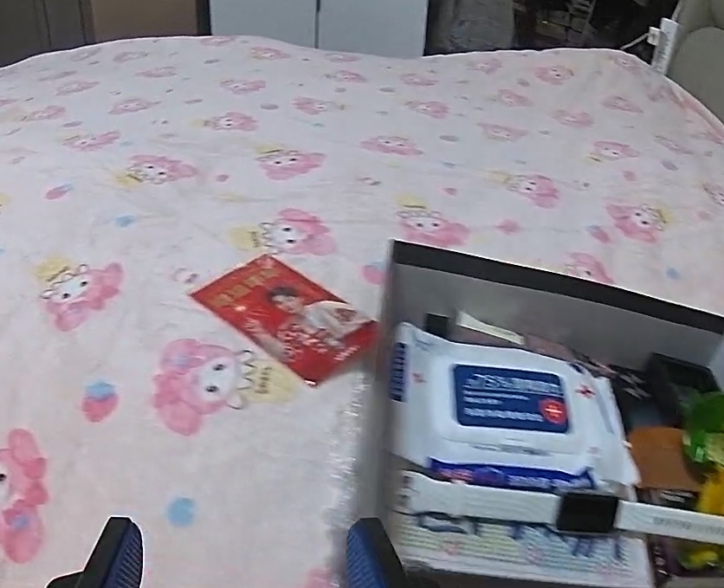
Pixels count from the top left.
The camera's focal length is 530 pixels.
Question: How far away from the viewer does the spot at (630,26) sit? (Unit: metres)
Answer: 1.718

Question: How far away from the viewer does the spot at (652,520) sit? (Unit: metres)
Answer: 0.254

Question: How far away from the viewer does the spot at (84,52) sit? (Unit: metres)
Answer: 1.128

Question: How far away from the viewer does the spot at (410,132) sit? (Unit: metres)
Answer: 0.783

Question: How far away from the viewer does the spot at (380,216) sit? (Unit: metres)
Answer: 0.556

